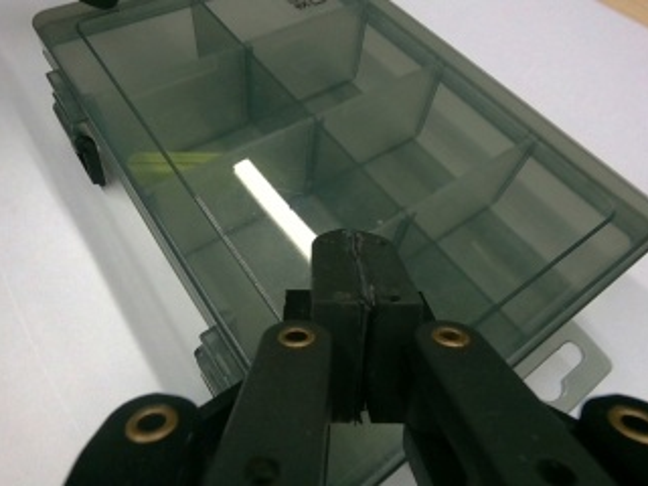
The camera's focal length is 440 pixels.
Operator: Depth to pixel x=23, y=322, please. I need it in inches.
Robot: It's 5.8 in away.
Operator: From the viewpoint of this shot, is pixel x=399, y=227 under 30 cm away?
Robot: Yes.
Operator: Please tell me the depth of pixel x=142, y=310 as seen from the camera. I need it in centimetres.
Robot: 15.3 cm from the camera.
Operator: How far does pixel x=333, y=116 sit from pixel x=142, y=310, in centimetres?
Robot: Approximately 9.7 cm.
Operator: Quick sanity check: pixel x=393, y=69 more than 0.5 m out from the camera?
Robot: No.
